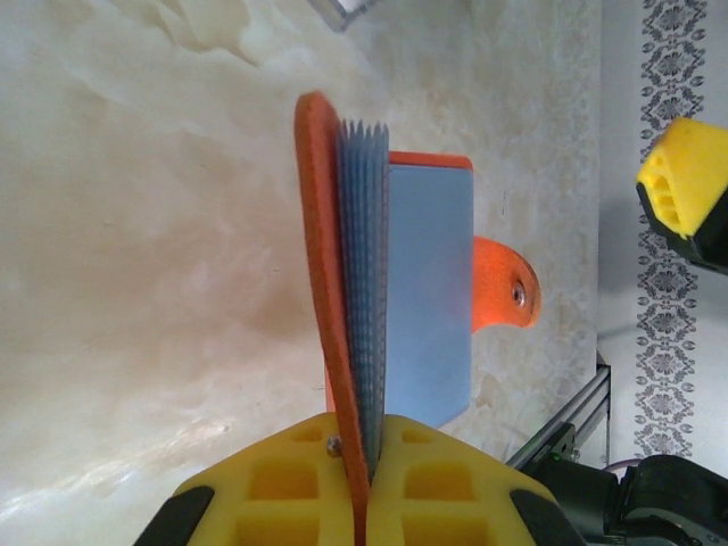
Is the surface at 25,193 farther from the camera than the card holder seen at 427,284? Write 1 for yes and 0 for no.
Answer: 0
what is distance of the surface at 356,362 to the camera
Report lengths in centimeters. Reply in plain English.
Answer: The surface at 356,362 is at a depth of 6.8 cm.
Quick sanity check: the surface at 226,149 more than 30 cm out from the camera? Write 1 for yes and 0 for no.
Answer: 0
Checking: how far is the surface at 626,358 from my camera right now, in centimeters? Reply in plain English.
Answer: Looking through the camera, the surface at 626,358 is about 66.7 cm away.
